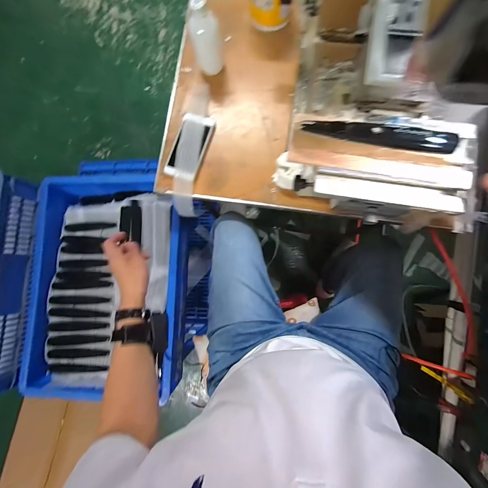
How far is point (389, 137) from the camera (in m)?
0.280
